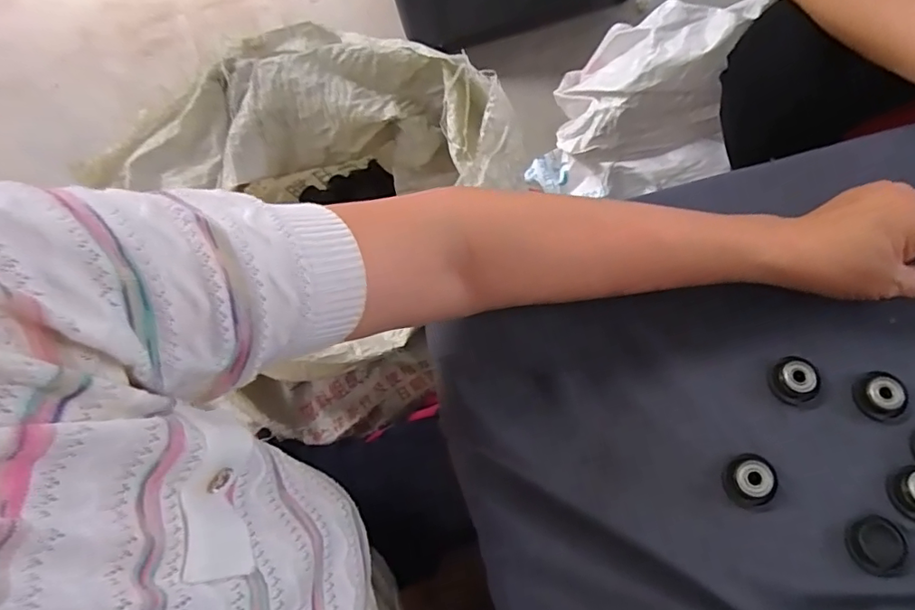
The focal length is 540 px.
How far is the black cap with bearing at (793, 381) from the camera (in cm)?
35.4
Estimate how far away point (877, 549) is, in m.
0.32
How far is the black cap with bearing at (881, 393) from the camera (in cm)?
34.9
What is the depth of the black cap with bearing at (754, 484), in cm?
33.7
